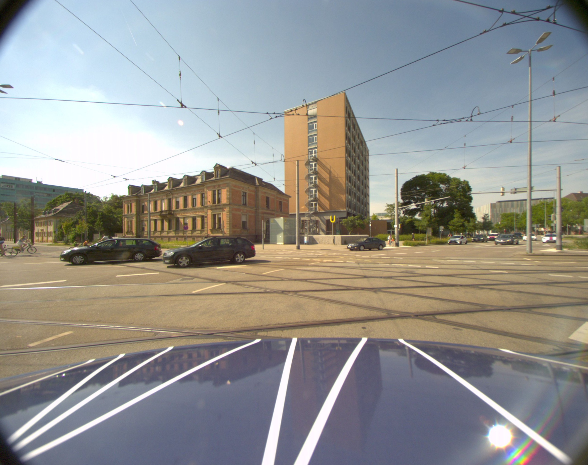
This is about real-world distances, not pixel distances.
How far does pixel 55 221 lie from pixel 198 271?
80.4 metres

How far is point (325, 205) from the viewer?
55329 millimetres

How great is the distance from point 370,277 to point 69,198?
352ft

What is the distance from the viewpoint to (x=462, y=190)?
2099 inches

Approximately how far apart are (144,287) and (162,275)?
2.22 m

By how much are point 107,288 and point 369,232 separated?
54253 millimetres

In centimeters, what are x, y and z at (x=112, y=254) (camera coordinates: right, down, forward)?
(-1029, 110, 1160)

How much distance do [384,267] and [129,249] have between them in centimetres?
1412

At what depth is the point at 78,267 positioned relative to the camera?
1104 centimetres

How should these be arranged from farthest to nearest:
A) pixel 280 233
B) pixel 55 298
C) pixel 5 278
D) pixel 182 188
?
pixel 182 188
pixel 280 233
pixel 5 278
pixel 55 298

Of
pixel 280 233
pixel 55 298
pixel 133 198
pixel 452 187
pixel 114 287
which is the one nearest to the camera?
pixel 55 298

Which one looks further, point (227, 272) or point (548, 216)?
point (548, 216)

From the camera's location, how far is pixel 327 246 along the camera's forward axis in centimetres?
2929

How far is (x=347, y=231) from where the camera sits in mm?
56476

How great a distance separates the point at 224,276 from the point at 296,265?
3771mm

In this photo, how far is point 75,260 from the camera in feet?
35.7

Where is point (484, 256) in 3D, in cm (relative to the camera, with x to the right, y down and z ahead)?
(1375, 154, 1498)

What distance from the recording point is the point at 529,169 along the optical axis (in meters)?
14.4

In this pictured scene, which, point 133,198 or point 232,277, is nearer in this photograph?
point 232,277

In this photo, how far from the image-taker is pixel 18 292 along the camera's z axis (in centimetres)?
634

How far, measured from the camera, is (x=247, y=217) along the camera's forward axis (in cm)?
3782

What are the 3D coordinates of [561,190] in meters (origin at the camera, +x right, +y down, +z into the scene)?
(23.10, -3.86, 17.89)

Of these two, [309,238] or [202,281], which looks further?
[309,238]
